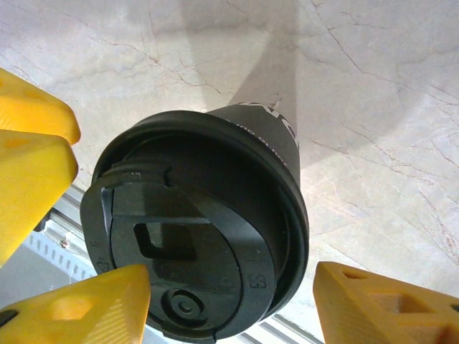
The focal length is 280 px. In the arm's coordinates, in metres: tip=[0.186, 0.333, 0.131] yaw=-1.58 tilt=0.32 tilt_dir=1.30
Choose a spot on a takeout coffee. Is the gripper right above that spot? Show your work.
Takeout coffee: pixel (197, 237)
Going straight down, the gripper lands at: (230, 279)
Offset right in the image ≈ -0.008 m
Offset up in the image ≈ 0.019 m
Image right, in the arm's axes = (cos(yaw), sin(yaw)) = (cos(-1.58), sin(-1.58)) = (-0.009, -1.000)
Image up, in the arm's axes = (-sin(yaw), cos(yaw)) = (1.000, -0.009)
Move = offset right * image right + offset up * image up = -0.008 * (-0.009, -1.000) + 0.019 * (1.000, -0.009) = (0.019, 0.008) m
Target = tip + move = (0.186, 0.333) + (0.019, 0.008) = (0.205, 0.341) m
Length of the move = sqrt(0.019^2 + 0.008^2) = 0.021 m
Lined up (within 0.02 m)? 0.021 >= 0.02, so no
